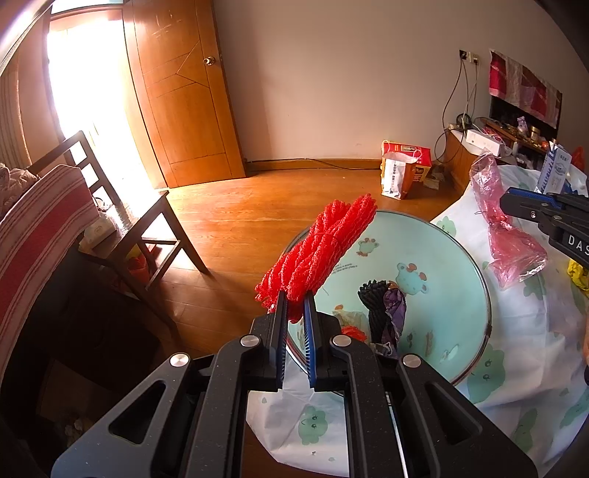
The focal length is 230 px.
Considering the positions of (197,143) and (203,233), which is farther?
(197,143)

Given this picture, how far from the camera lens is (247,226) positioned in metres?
1.28

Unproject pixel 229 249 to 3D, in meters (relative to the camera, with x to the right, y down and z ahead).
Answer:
(-0.341, 0.043, 1.157)

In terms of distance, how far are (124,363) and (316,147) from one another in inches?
69.30

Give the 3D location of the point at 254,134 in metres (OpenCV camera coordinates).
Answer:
(-0.307, -0.821, 1.585)

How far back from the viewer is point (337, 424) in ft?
0.85

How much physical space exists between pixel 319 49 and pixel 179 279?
1.63 m

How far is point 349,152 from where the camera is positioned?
1.60m

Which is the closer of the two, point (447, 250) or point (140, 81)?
point (447, 250)

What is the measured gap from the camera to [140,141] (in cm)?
152.9

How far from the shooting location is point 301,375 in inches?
13.01

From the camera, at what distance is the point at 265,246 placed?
1.14 meters

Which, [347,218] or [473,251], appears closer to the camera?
[347,218]

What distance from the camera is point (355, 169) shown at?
1.64 meters

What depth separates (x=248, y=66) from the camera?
120.6cm

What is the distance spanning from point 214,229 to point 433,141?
168.9 centimetres

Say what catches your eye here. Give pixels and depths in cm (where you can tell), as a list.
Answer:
- floor [344, 189]: 145.4 cm
- purple wrapper [397, 309]: 29.4 cm
- red foam fruit net [320, 246]
- pale green cartoon basin [453, 265]: 22.0 cm
- dark wooden chair [147, 235]

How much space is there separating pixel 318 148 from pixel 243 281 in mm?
1157
